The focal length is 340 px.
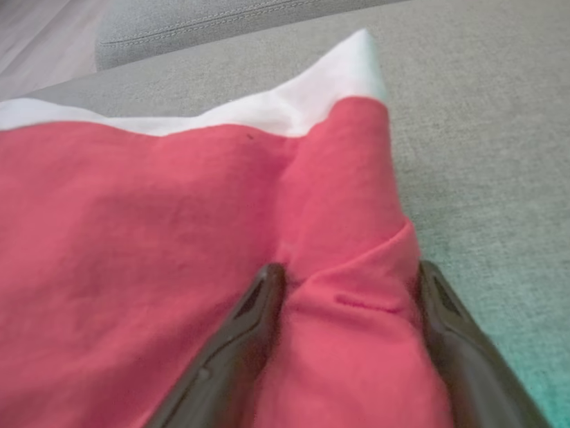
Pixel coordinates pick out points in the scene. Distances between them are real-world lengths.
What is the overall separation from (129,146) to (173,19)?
1.196 ft

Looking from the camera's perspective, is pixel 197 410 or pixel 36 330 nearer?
pixel 197 410

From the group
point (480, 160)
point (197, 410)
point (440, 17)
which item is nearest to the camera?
point (197, 410)

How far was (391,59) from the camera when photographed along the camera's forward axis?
0.569ft

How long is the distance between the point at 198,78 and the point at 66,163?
10.8 cm

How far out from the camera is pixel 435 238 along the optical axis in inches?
3.96

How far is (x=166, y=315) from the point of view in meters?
0.091

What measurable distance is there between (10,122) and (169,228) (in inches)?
2.96

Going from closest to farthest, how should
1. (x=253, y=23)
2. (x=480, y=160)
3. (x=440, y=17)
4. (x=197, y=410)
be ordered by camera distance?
(x=197, y=410)
(x=480, y=160)
(x=440, y=17)
(x=253, y=23)

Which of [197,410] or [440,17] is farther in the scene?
[440,17]

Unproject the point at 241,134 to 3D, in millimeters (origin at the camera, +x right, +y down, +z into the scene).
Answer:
(-13, -25, 115)

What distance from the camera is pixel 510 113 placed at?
0.416ft

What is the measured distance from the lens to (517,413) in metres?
0.052

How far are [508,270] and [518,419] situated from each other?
48mm

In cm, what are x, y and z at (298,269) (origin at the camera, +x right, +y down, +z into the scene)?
(0.4, 1.6, 9.5)

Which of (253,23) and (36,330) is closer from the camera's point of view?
(36,330)

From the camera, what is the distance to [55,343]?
0.091 meters

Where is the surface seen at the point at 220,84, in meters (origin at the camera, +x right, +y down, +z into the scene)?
(-0.033, -0.069, 0.197)

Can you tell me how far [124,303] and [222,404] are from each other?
41 millimetres

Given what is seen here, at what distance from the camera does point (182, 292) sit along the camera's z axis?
96 mm

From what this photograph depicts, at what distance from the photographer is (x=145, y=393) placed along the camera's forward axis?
0.084 meters

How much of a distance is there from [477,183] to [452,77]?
2.66 inches

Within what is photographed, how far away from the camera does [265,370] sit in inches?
3.25
